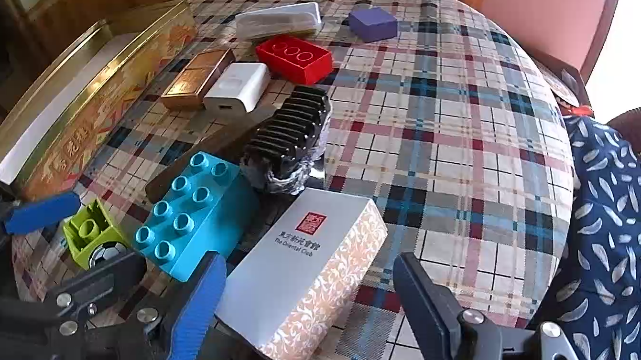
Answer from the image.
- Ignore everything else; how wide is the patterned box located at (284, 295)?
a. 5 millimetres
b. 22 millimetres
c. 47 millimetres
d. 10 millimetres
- c. 47 millimetres
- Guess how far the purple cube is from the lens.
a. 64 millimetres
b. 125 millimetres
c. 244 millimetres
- c. 244 millimetres
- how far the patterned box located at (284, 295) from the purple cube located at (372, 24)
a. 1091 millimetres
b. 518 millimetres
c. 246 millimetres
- c. 246 millimetres
